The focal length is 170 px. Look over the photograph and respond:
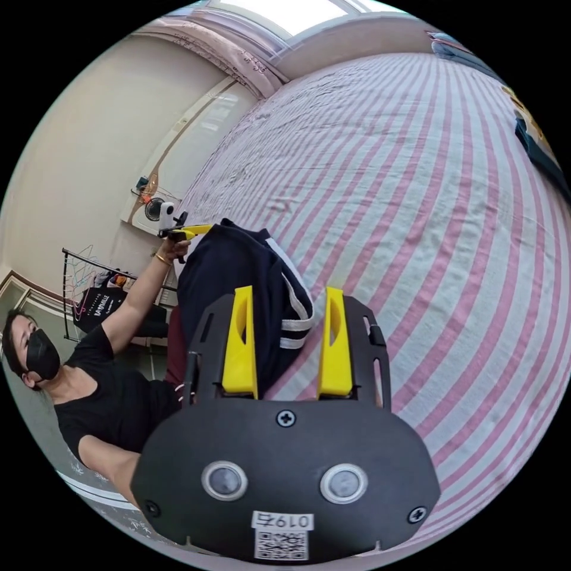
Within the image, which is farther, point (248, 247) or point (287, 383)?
point (248, 247)

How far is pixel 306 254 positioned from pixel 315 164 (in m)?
0.221

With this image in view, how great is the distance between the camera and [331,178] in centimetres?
25.6

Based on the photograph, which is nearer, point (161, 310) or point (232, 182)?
point (232, 182)

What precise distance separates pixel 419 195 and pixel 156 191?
2.085 metres

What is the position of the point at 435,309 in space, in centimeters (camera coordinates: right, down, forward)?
(13.9, 1.9, 12.0)

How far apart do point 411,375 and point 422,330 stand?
0.142ft

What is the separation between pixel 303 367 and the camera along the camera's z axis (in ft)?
0.656

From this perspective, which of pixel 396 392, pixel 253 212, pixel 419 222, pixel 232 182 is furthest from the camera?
pixel 232 182

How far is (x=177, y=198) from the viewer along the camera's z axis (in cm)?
139.7

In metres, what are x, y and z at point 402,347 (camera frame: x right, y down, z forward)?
(0.111, 0.055, 0.132)

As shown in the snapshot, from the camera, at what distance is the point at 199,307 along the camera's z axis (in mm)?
418

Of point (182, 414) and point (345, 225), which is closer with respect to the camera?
point (182, 414)

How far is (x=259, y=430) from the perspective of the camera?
0.040 m

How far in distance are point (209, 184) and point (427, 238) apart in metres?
1.294

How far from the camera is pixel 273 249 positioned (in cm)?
28.0

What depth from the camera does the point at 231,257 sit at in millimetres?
371

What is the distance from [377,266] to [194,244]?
77.4 centimetres

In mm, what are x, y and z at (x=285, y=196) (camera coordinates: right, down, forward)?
(-5, -199, 326)

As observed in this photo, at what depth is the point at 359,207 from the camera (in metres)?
0.204

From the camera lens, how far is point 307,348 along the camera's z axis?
0.672 ft

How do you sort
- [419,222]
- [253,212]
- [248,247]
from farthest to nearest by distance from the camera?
1. [253,212]
2. [248,247]
3. [419,222]

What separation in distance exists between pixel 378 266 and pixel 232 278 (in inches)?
11.12
